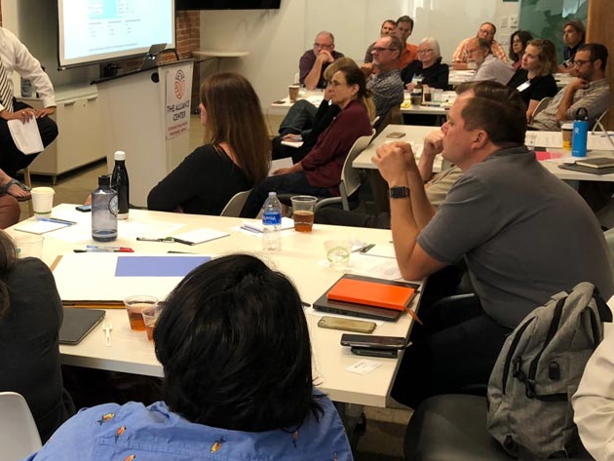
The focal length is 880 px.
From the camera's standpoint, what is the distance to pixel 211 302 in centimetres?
126

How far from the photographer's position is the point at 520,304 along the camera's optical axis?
2.67m

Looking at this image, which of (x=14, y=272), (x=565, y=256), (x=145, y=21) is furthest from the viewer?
(x=145, y=21)

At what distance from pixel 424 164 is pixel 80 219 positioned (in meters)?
1.38

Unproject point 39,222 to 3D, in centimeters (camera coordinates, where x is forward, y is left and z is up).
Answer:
(319, 99, 3)

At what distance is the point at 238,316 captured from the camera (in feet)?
4.10

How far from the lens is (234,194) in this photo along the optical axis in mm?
3771

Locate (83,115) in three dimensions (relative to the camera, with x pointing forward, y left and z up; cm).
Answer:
(768, 200, 103)

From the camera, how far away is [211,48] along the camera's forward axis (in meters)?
12.0

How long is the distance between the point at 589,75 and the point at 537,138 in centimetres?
95

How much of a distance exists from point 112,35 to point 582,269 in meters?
6.73

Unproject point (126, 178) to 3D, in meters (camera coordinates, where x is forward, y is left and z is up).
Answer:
(3.33, 0.69, 0.20)

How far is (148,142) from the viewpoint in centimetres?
583

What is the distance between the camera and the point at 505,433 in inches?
86.3

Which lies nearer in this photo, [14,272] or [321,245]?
[14,272]

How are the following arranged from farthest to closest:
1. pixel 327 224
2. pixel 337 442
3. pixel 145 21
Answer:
pixel 145 21, pixel 327 224, pixel 337 442

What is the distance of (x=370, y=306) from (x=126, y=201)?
4.43 feet

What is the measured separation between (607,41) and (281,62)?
5.72m

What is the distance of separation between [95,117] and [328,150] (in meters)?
3.75

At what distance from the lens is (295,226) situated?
3155 millimetres

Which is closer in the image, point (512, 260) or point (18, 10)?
point (512, 260)

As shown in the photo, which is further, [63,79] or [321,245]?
[63,79]

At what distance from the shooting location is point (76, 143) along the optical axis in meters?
7.56
